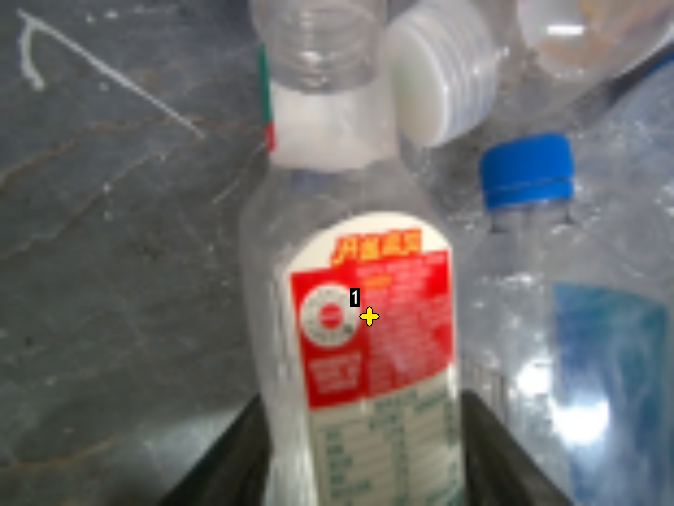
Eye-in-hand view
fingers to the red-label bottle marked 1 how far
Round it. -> Around 4 cm
